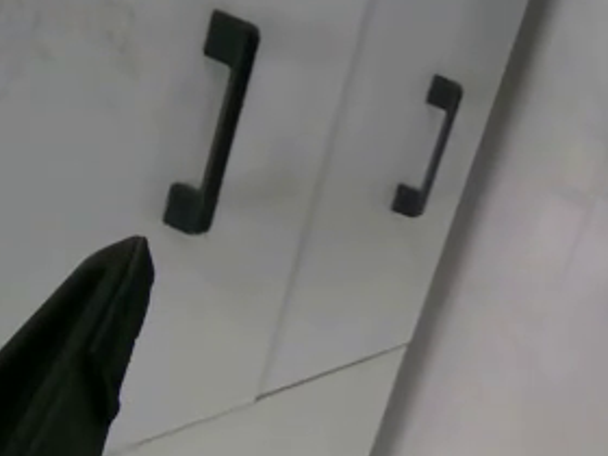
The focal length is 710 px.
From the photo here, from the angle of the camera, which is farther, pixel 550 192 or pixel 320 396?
pixel 550 192

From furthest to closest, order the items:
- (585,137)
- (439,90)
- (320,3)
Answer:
(585,137), (439,90), (320,3)

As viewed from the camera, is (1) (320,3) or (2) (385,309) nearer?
(1) (320,3)

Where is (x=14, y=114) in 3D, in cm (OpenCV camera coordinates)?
(-10.3, -4.0, 27.3)

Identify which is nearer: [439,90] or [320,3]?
[320,3]

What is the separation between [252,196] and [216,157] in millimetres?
42

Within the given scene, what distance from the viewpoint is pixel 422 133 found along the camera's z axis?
0.471 m

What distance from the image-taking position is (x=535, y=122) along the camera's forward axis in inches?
26.09

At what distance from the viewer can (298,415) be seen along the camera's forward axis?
478 millimetres

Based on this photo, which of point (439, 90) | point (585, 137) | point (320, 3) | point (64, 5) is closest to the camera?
point (64, 5)

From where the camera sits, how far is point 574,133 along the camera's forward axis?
2.104 feet

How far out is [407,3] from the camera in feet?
1.360

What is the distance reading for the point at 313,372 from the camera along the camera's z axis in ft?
1.552

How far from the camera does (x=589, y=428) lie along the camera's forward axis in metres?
0.634

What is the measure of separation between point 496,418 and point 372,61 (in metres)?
0.427

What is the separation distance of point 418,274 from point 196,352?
207 mm

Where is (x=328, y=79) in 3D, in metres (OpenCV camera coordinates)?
(0.015, -0.077, 0.388)

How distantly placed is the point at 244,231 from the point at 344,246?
90 mm

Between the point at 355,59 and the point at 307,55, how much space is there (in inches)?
1.51

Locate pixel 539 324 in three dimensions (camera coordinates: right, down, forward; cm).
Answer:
(22.7, 9.3, 66.0)

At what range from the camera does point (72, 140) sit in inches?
11.53

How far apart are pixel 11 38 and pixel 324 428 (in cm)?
34.6

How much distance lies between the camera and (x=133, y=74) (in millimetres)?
303
